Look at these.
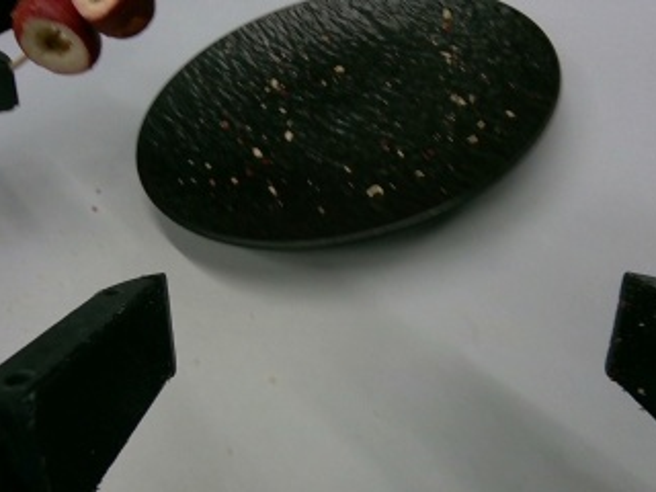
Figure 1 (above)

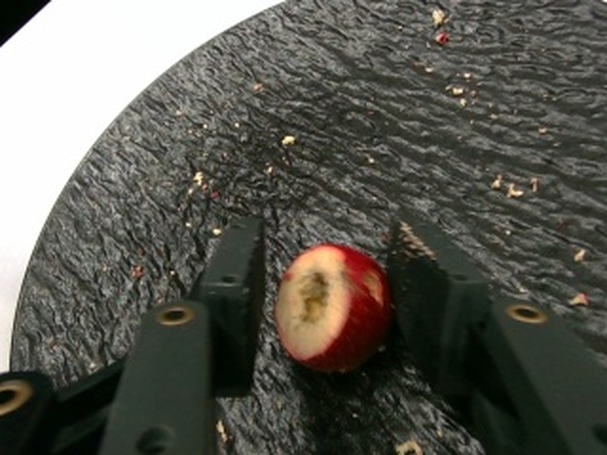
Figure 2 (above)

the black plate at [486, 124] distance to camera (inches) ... 4.7
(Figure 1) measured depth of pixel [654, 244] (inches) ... 6.1
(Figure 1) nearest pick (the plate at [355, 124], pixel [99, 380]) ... pixel [99, 380]
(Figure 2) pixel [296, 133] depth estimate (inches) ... 6.0
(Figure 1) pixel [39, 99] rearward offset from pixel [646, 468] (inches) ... 8.6
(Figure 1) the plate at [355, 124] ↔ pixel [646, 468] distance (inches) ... 6.9
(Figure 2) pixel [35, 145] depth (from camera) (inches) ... 10.1
